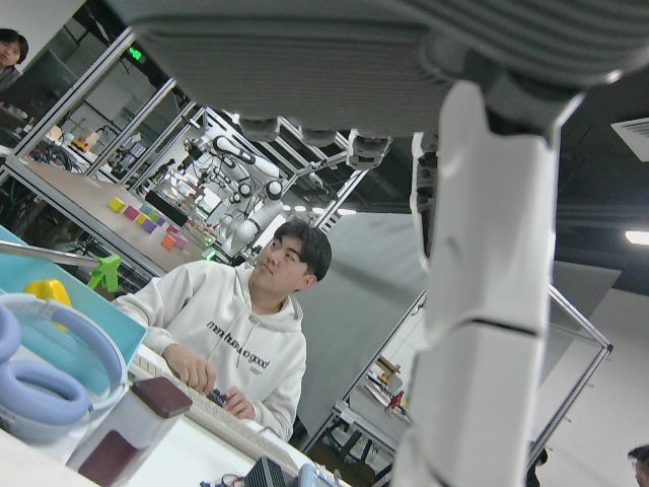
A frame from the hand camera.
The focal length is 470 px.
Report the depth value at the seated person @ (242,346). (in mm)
Approx. 1371mm
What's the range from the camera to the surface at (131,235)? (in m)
Approx. 2.261m
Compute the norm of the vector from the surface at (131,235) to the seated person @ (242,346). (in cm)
Approx. 117.9cm
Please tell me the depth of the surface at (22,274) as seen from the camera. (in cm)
Approx. 79.1cm
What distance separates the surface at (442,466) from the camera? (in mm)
Approx. 74mm
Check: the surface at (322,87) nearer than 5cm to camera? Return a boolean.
False
